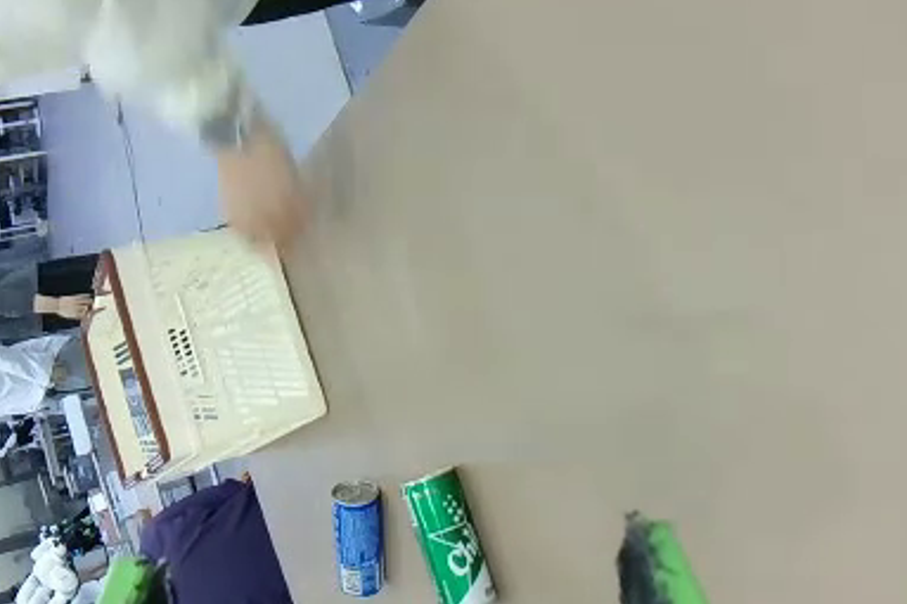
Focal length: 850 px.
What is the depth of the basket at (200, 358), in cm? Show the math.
Actual size ≈ 26.5 cm
Opposite edges: (164, 240), (228, 458)
Apparent size = √((228 - 164)² + (458 - 240)²) = 227 px
Distance from the camera = focal length × actual size / apparent size = 850 × 26.5 / 227 = 99.2 cm
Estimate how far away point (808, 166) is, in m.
0.400
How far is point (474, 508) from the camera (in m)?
0.766
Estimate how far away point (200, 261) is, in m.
0.983
